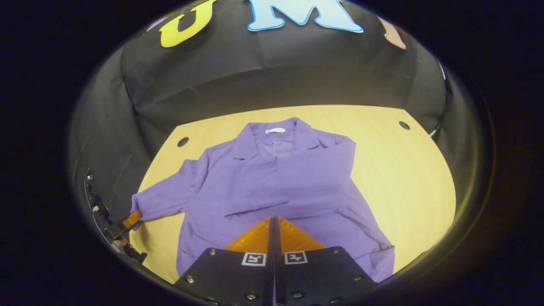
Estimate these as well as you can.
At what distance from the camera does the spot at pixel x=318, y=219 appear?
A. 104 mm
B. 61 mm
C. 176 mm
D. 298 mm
A
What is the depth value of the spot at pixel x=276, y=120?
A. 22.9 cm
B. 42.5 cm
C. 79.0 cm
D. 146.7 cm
A
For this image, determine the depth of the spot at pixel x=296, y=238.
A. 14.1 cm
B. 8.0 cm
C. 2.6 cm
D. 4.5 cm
B
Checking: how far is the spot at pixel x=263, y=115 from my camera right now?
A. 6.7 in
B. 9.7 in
B
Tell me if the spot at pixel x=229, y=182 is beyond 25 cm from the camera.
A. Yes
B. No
B
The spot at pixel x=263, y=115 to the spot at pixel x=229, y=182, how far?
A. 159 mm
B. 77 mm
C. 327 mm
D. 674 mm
A
